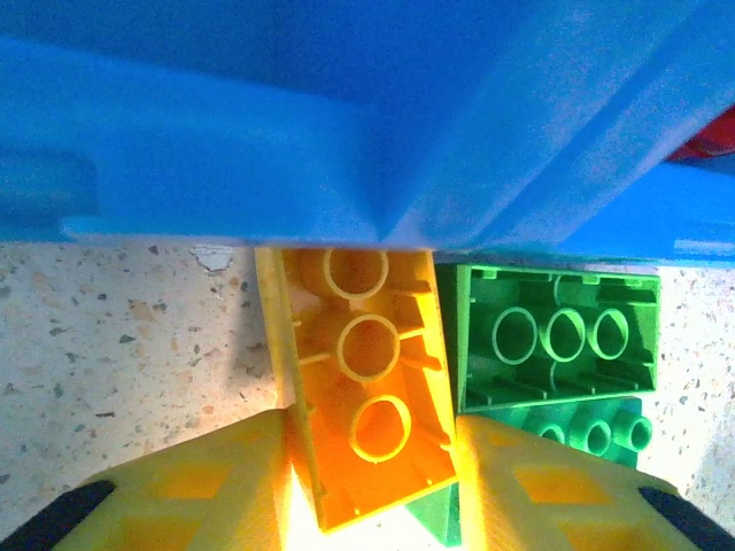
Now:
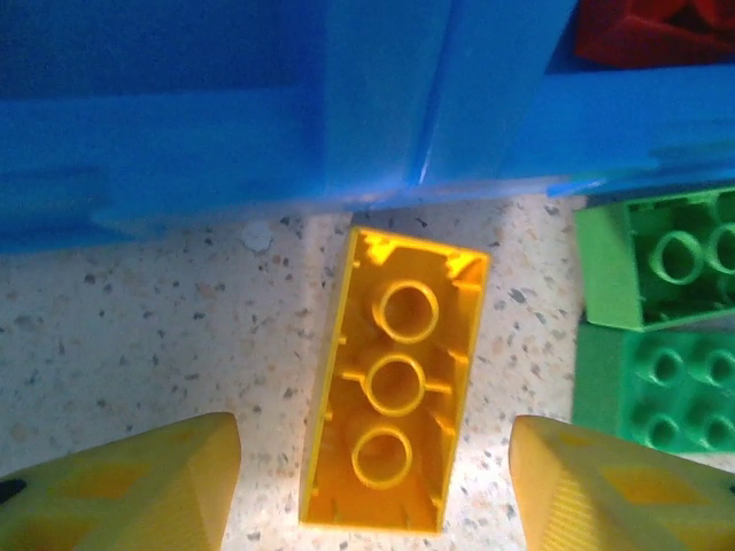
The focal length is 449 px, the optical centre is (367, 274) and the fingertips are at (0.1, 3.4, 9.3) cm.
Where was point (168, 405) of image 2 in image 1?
[66, 450]
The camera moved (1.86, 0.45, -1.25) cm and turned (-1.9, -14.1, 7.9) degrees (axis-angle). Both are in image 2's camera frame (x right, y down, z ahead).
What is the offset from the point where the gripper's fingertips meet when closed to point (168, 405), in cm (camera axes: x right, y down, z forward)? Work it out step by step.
Match in image 1: (66, 450)
Lens distortion: small
With the camera's turn undone = (66, 450) rotated by (1.9, 14.1, -7.9) degrees = (230, 442)
Shift in x = 230 - 168 = 62 px
Pixels from centre = 230 - 367 = -137 px
Depth = (focal length × move right - pixels from centre × move ahead) / shift = (449 × 1.86 - (-137) × (-1.25)) / 62 = (835.14 - 171.25) / 62 = 663.89 / 62 = 10.7 cm
Right of the camera = (x - centre x) × depth / focal length = (168 - 367) × 10.7 / 449 = -4.7 cm
Down from the camera = (y - centre y) × depth / focal length = (405 - 274) × 10.7 / 449 = 3.1 cm
From the fingertips = (right, down, depth) - fingertips = (-4.7, 3.1, 10.7) - (0.1, 3.4, 9.3) = (-4.8, -0.3, 1.4) cm
Between the fingers? maybe
